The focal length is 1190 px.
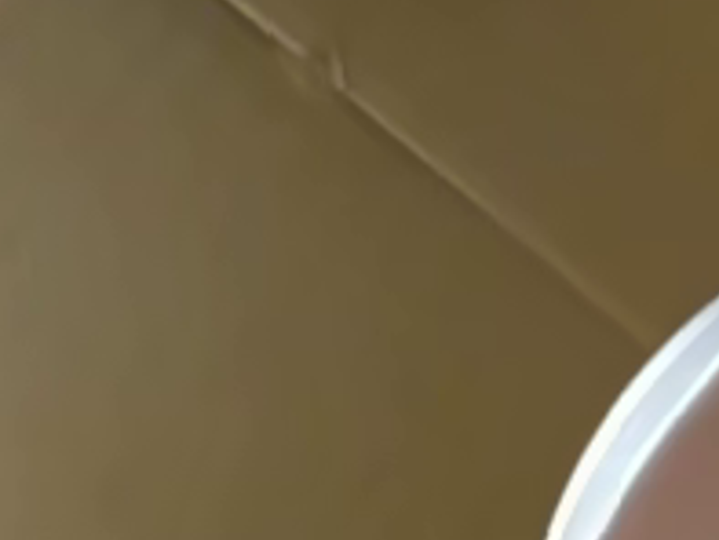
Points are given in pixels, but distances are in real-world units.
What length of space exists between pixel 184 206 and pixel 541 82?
0.20 m

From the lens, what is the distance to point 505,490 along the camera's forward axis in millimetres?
632

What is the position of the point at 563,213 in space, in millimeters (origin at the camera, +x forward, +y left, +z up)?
(630, -111, 30)

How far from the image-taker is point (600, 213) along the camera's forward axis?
62.7cm

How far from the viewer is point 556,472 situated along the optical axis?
0.63m

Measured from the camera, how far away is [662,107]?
623 mm

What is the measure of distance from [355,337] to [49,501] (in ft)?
0.64

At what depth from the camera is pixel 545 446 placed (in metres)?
0.63

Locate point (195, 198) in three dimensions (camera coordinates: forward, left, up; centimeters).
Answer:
(66.0, 8.6, 3.7)

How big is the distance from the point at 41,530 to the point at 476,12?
37.0 centimetres

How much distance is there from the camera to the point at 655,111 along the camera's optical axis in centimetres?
62.4

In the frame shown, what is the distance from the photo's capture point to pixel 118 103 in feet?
2.19

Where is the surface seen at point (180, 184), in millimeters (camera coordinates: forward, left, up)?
(662, 94, 45)

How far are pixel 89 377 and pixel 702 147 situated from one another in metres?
0.35

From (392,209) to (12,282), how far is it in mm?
213

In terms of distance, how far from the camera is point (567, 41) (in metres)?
0.63

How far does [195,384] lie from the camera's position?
2.161 ft

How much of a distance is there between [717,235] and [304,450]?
0.25 meters
